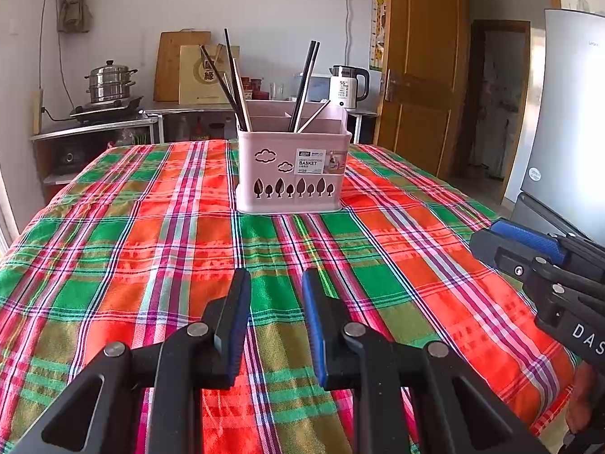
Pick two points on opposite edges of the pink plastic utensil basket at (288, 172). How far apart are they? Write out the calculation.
True span ≈ 13.9 cm
Opposite edges: (238, 156), (346, 160)
Apparent span = √((346 − 238)² + (160 − 156)²) = 108 px
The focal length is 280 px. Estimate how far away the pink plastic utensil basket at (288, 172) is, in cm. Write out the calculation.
Depth = focal length × true span ÷ apparent span = 280 × 13.9 ÷ 108 = 36.0 cm
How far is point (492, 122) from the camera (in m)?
2.794
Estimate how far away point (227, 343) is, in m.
0.075
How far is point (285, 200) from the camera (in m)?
0.369
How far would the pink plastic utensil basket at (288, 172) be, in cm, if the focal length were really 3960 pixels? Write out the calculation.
Depth = focal length × true span ÷ apparent span = 3960 × 13.9 ÷ 108 = 509.7 cm
